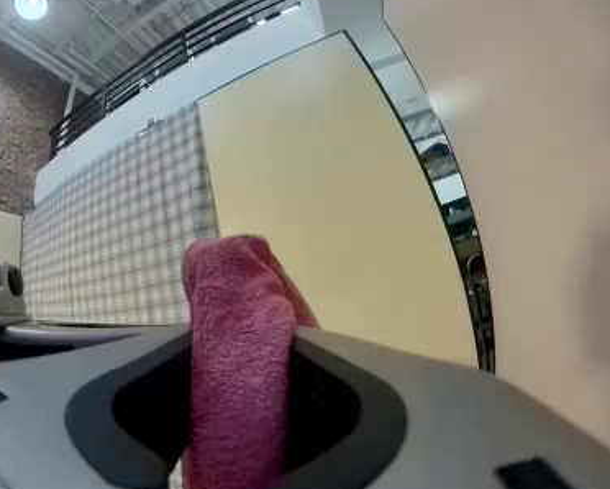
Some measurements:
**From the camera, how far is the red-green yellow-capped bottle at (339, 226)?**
This image doesn't seem to have a red-green yellow-capped bottle in it.

**cloth visible? Answer yes or no.**
Yes.

